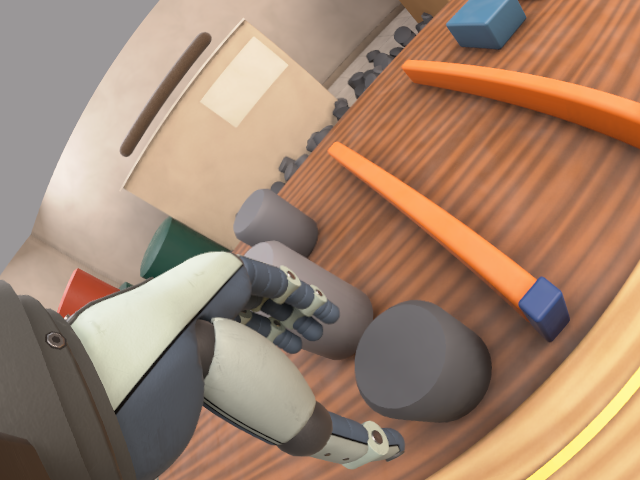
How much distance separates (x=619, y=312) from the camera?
14.1 cm

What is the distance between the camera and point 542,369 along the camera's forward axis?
0.601 feet

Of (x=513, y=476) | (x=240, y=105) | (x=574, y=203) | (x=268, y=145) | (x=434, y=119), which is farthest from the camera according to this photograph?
(x=268, y=145)

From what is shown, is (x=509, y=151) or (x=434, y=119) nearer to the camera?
(x=509, y=151)

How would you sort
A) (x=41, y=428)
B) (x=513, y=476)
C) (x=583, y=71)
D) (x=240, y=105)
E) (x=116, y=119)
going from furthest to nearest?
(x=116, y=119), (x=240, y=105), (x=583, y=71), (x=513, y=476), (x=41, y=428)

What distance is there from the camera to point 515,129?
0.29 meters

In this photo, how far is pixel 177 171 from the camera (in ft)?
7.06

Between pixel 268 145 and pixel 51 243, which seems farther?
pixel 51 243

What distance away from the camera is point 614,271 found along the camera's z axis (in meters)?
0.17

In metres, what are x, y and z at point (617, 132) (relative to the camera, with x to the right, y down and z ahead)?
(0.254, -0.092, 0.189)

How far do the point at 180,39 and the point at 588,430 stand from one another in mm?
3216

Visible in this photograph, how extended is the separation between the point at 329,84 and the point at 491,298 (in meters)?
3.14

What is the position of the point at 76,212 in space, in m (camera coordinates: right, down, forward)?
(-2.487, -0.281, 2.719)

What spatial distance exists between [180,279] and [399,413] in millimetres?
154

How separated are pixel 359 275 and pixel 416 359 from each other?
7.52 inches

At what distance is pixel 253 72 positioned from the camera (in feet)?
6.53

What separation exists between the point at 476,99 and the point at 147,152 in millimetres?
2200

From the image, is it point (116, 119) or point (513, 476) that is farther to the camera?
point (116, 119)

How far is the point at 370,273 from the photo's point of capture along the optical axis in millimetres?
358

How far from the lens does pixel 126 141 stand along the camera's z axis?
185.2 cm

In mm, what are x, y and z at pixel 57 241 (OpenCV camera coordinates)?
(-2826, 16, 2760)

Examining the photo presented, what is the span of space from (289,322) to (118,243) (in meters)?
3.57

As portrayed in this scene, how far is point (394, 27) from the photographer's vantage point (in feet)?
8.71
